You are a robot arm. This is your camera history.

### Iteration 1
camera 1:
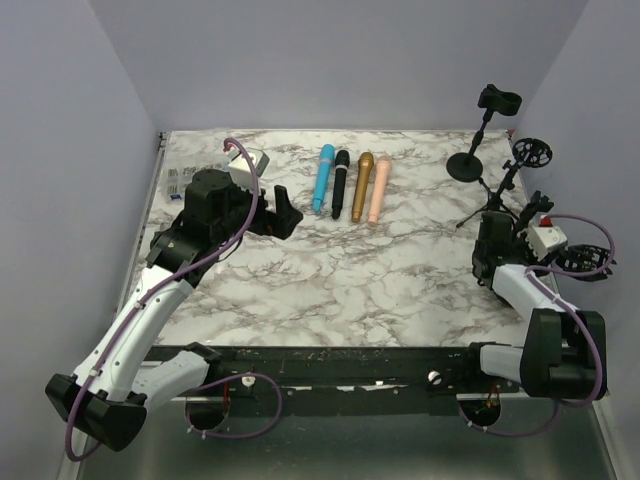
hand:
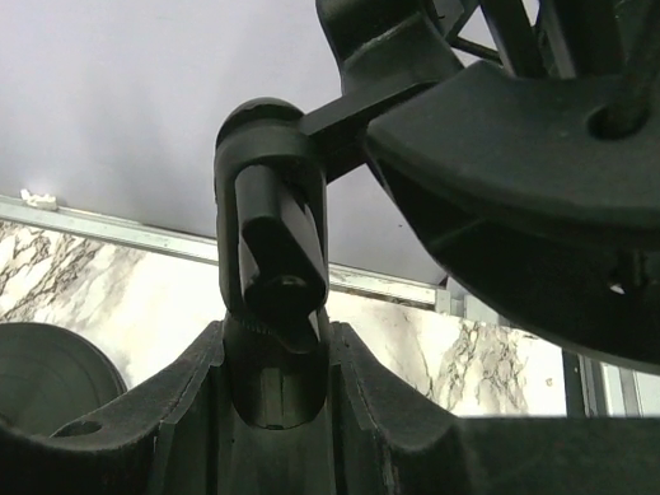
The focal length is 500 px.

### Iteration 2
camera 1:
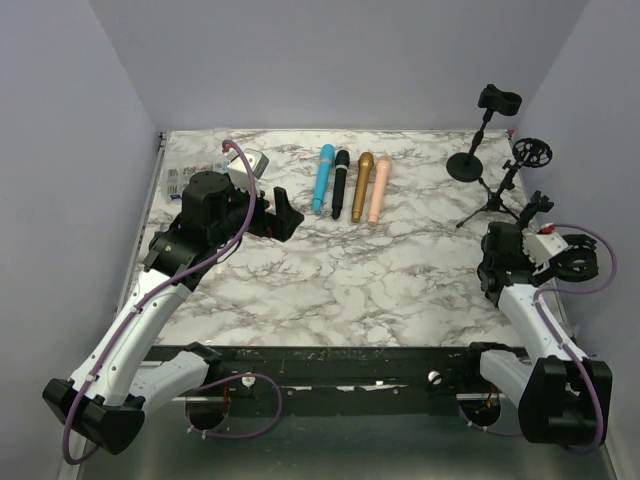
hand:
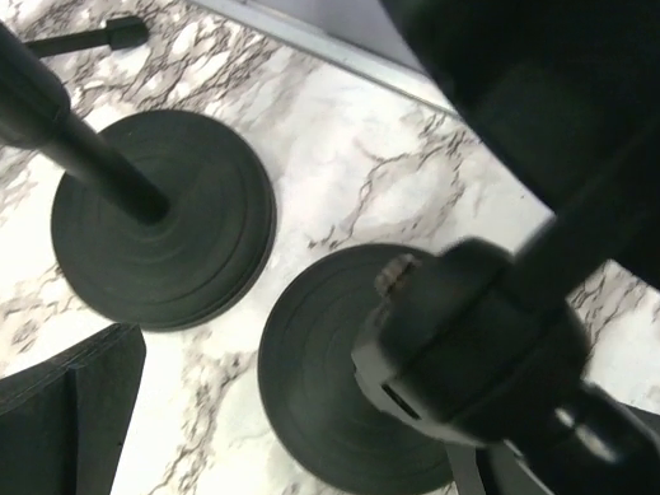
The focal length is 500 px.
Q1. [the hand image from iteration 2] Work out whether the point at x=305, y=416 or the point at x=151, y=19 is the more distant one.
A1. The point at x=151, y=19, it's more distant.

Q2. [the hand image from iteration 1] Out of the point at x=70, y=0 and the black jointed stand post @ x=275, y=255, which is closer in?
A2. Should be the black jointed stand post @ x=275, y=255.

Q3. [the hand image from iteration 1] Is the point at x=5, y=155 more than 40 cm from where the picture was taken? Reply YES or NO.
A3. NO

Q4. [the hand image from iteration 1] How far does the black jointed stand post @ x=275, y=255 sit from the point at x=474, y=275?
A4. The distance is about 3.5 cm.

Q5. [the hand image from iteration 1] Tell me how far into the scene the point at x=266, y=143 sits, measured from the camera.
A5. Around 9.3 cm.

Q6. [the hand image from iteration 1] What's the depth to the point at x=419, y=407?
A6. Close to 8.2 cm.

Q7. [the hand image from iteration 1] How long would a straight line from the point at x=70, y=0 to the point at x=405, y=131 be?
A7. Close to 18.6 cm.

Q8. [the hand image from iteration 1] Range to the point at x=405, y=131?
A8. About 7.4 cm.

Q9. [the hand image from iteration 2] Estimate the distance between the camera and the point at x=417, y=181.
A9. It's roughly 24.6 cm from the lens.

